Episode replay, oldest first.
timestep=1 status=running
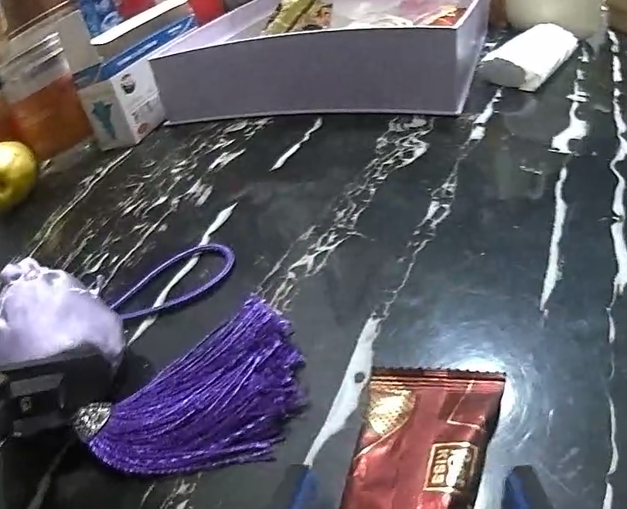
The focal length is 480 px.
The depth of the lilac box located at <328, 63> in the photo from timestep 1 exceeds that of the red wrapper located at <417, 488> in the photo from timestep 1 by 178mm.
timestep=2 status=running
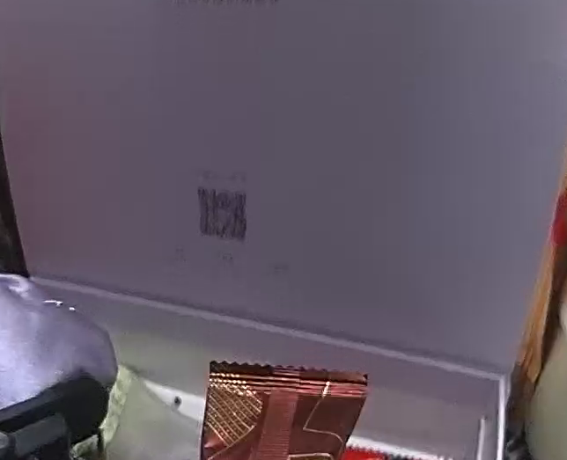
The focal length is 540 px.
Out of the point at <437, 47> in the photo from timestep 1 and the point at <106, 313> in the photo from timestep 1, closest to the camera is the point at <106, 313> in the photo from timestep 1.
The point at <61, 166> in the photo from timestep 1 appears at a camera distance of 355mm.
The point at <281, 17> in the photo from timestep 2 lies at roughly 160mm from the camera.
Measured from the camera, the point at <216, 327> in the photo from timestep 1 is 180mm away.
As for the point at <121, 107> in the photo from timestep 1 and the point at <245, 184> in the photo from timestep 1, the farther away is the point at <121, 107> in the photo from timestep 1.
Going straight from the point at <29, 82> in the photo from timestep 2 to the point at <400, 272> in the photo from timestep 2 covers 163mm.
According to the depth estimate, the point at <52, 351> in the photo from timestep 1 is 148mm from the camera.
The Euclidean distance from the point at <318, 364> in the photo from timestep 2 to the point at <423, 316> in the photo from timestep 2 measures 48mm.
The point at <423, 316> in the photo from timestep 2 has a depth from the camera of 183mm.
